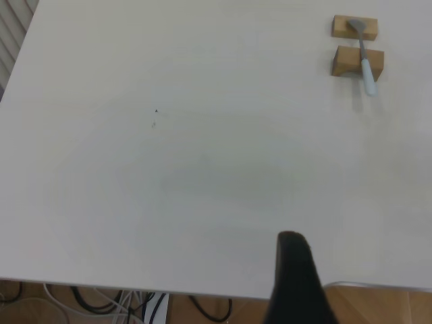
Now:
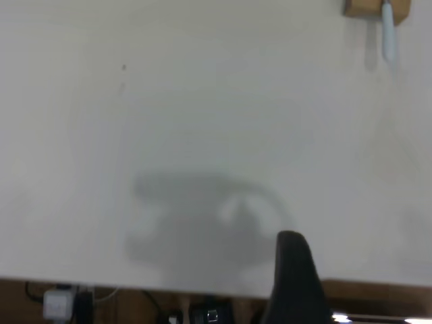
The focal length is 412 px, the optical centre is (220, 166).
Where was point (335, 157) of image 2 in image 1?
[336, 177]
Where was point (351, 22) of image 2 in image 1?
[338, 80]
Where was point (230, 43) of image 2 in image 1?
[241, 94]
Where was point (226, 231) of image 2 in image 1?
[240, 239]
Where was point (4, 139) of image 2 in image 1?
[48, 163]
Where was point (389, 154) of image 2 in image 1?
[383, 175]
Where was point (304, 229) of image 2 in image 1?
[313, 237]
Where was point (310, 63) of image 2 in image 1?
[308, 108]
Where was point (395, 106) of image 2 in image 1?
[383, 138]
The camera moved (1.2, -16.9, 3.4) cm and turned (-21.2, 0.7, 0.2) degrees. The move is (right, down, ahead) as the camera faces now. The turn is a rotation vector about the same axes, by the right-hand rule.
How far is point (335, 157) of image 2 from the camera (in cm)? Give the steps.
In image 1: (336, 177)
Lens distortion: small
Without the rotation = (336, 177) rotated by (21.2, -0.7, -0.2) degrees = (337, 19)
Disparity in y = 19 − 157 = -138 px
Pixels from centre = 19 − 166 = -147 px
Depth = (focal length × move down − pixels from centre × move ahead) / disparity = (412 × (-16.9) − (-147) × 3.4) / (-138) = (-6962.8 − (-499.8)) / (-138) = -6463 / (-138) = 46.8 cm
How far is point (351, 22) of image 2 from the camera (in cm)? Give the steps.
In image 1: (338, 80)
Lens distortion: small
Without the rotation = (338, 80) rotated by (21.2, -0.7, -0.2) degrees = (351, -101)
Disparity in y = -101 − 22 = -123 px
Pixels from centre = -101 − 166 = -267 px
Depth = (focal length × move down − pixels from centre × move ahead) / disparity = (412 × (-16.9) − (-267) × 3.4) / (-123) = (-6962.8 − (-907.8)) / (-123) = -6055 / (-123) = 49.2 cm
